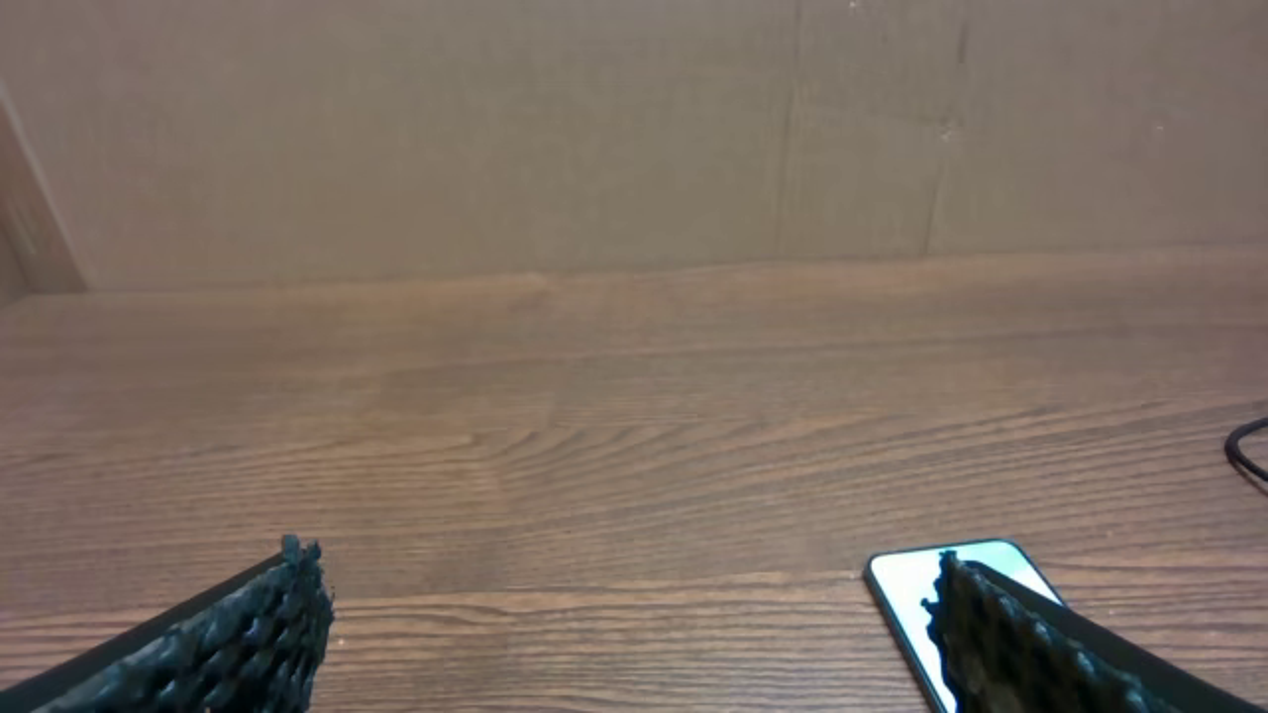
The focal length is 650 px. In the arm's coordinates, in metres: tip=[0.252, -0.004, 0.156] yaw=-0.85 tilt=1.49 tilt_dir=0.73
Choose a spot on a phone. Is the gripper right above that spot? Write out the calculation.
Phone: at (900, 573)
Spot straight below the gripper: below the picture
Offset right in the picture ≈ 0.119 m
Offset up in the picture ≈ 0.138 m
Picture right, in the arm's axes = (cos(yaw), sin(yaw)) = (cos(-0.85), sin(-0.85)) = (0.660, -0.751)
Picture up, in the arm's axes = (-sin(yaw), cos(yaw)) = (0.751, 0.660)
Move = offset right × picture right + offset up × picture up = 0.119 × (0.660, -0.751) + 0.138 × (0.751, 0.660) = (0.182, 0.002) m
Goal = tip + move = (0.252, -0.004) + (0.182, 0.002) = (0.434, -0.002) m
Distance to move = √(0.182² + 0.002²) = 0.182 m
Lined up (within 0.02 m)? 0.182 ≥ 0.02, so no
